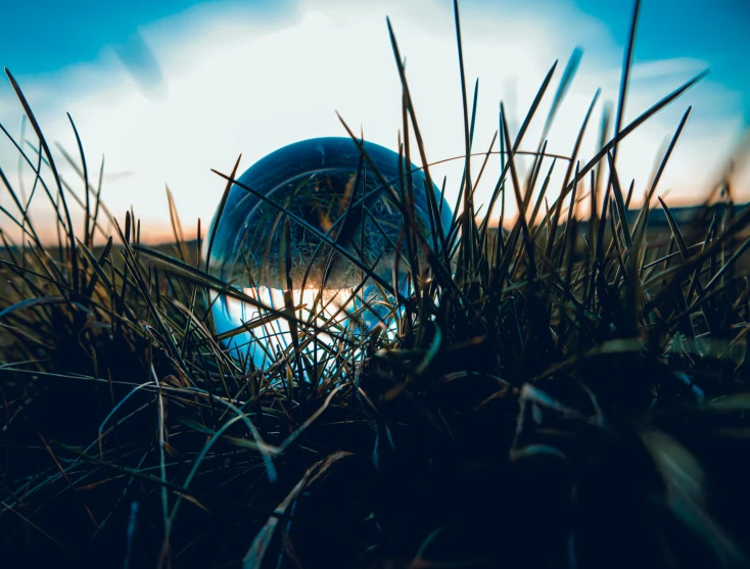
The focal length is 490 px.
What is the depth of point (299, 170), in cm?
16.6
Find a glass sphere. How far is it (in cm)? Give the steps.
Position in the image: (299, 246)
Opposite edges: (218, 332), (397, 154)
Size in pixels = sqrt((397 - 218)^2 + (332 - 154)^2) = 252 px
Physical size ≈ 8.0 cm
Depth = focal length * physical size / size in pixels = 490 * 8.0 / 252 = 15.6 cm
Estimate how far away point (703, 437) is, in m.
0.065
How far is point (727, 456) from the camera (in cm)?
6.5
